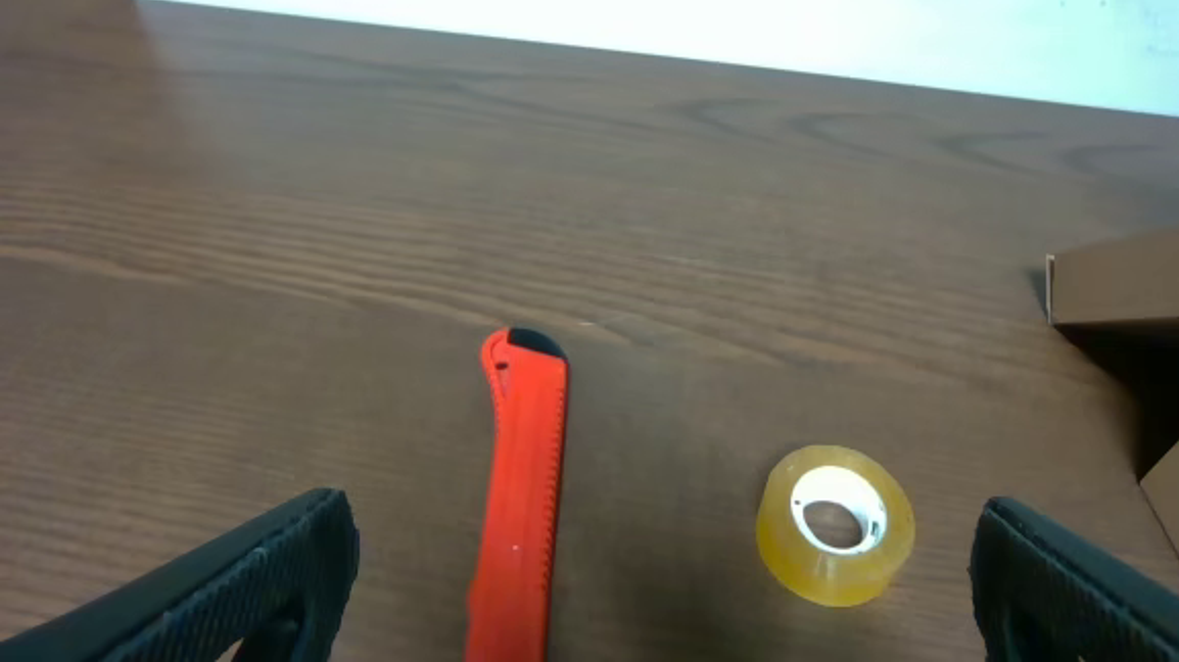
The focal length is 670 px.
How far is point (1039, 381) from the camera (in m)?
0.318
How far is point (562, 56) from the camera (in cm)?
56.1
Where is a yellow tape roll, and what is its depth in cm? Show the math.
Pixel: (838, 577)
Opposite edges: (767, 482), (898, 569)
Span in pixels = sqrt((898 - 767)^2 + (569 - 482)^2) = 157 px
Physical span ≈ 5.3 cm
Distance = focal length * physical span / span in pixels = 670 * 5.3 / 157 = 22.6 cm
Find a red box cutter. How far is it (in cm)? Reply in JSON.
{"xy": [524, 362], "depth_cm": 28.2}
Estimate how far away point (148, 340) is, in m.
0.297
